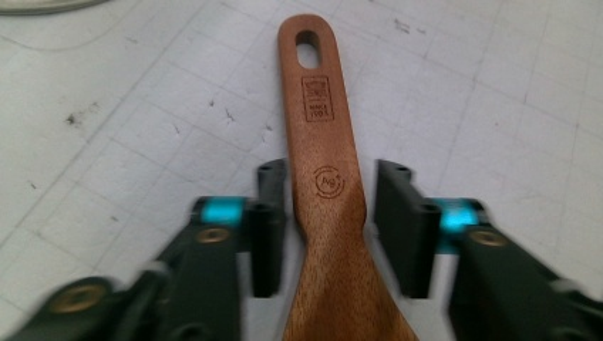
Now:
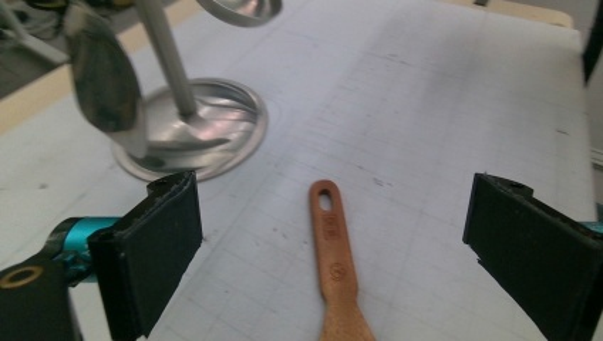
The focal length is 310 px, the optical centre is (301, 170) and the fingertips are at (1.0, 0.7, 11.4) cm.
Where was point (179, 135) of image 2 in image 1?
out of view
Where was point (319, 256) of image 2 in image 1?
[294, 152]
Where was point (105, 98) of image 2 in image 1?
out of view
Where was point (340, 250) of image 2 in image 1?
[334, 142]
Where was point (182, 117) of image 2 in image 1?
out of view
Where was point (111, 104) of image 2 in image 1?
out of view
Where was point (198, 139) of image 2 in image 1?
out of view
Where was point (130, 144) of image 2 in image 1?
out of view
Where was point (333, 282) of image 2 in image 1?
[320, 201]
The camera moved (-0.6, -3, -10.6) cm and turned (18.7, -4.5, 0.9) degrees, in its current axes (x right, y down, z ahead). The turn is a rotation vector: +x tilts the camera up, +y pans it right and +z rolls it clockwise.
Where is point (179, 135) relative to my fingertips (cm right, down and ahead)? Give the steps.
Match in image 1: out of view, so can't triangulate
Depth ≈ 28.5 cm
Right of the camera = (x − centre x) × depth ÷ focal length = (179 − 301) × 28.5 ÷ 310 = -11.2 cm
Down from the camera = (y − centre y) × depth ÷ focal length = (135 − 170) × 28.5 ÷ 310 = -3.2 cm
Offset = (right, down, depth) − fingertips = (-11.2, -3.2, 28.5) − (1.0, 0.7, 11.4) = (-12.2, -3.9, 17.1) cm
Is that point where the fingertips would close? no
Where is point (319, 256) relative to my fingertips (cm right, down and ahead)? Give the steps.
Match in image 1: (294, 152)
Lens distortion: small
Without the rotation = (294, 152) rotated by (-18.7, 4.5, -0.9) degrees = (319, 255)
Shift in y = 255 − 256 = -1 px, too small to triangulate
Depth ≈ 21.3 cm
Right of the camera = (x − centre x) × depth ÷ focal length = (319 − 301) × 21.3 ÷ 310 = 1.2 cm
Down from the camera = (y − centre y) × depth ÷ focal length = (256 − 170) × 21.3 ÷ 310 = 5.9 cm
Offset = (right, down, depth) − fingertips = (1.2, 5.9, 21.3) − (1.0, 0.7, 11.4) = (0.2, 5.2, 9.9) cm
Is that point where the fingertips would close? no
